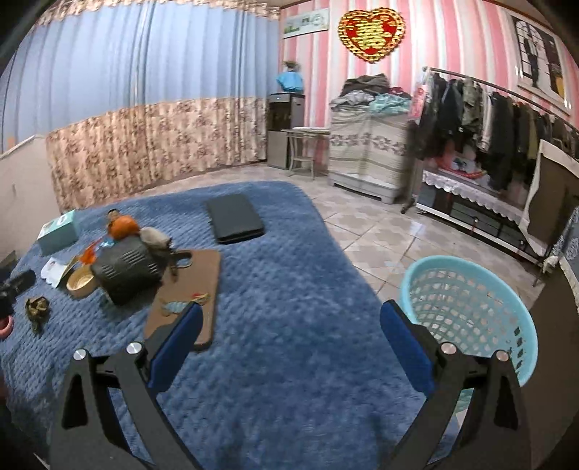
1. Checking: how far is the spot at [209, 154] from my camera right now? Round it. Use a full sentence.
The spot at [209, 154] sits 252 cm from the camera.
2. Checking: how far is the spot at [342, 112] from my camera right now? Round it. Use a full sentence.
The spot at [342, 112] sits 182 cm from the camera.
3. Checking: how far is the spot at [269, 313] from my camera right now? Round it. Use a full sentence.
The spot at [269, 313] sits 22 cm from the camera.
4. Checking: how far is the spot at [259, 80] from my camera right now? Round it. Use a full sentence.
The spot at [259, 80] sits 244 cm from the camera.
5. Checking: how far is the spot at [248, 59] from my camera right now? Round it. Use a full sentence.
The spot at [248, 59] sits 217 cm from the camera.
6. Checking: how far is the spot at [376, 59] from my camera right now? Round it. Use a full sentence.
The spot at [376, 59] sits 171 cm from the camera.
